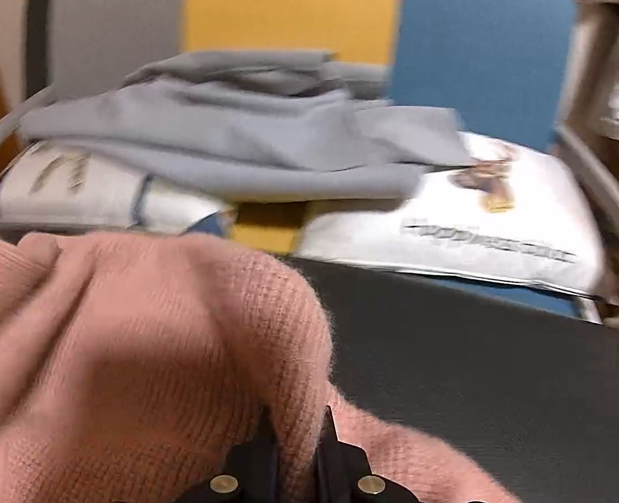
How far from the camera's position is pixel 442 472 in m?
0.099

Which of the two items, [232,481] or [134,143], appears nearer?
[232,481]

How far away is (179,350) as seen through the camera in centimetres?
12.5

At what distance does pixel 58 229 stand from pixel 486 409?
553 mm

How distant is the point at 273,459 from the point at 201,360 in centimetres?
5.7

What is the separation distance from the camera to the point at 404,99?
587mm

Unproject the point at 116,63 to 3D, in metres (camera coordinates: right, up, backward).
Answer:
(-0.385, 0.418, -0.581)

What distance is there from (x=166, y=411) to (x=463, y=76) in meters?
0.678

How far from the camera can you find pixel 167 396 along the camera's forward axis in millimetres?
115

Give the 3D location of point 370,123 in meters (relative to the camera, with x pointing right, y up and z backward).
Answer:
(0.087, 0.187, -0.478)

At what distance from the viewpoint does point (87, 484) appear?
85mm

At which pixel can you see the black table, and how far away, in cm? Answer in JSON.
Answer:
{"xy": [494, 379], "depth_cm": 16.4}

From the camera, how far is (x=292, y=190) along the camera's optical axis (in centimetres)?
41.2

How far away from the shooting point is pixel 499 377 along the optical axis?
6.49 inches

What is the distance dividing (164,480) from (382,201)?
1.270 ft

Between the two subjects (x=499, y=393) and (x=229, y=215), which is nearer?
(x=499, y=393)

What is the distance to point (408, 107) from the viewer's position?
49.6cm

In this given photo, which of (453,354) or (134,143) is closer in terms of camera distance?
(453,354)
